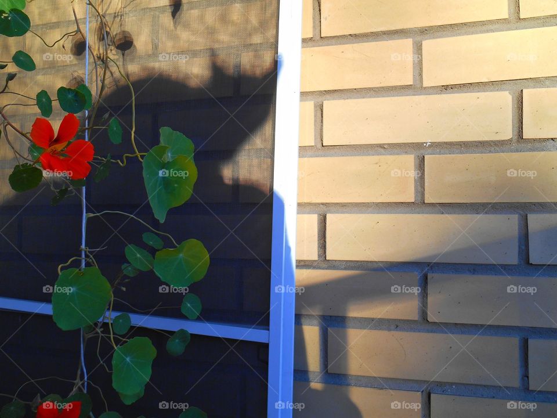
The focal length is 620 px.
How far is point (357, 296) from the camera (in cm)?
73.8
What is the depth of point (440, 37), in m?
0.73
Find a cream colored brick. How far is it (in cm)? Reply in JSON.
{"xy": [422, 238], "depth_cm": 72.7}
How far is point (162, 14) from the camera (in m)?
0.77
